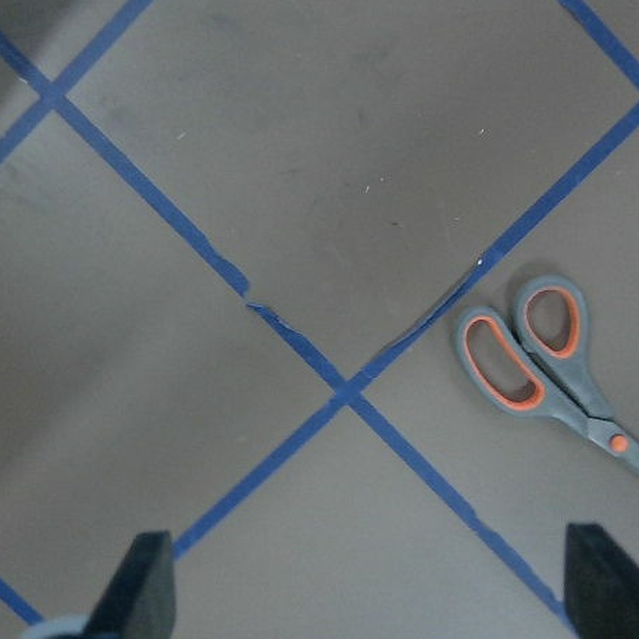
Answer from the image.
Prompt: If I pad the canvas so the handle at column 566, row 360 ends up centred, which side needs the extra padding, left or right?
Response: right

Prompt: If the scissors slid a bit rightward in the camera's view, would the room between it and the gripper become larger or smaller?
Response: larger

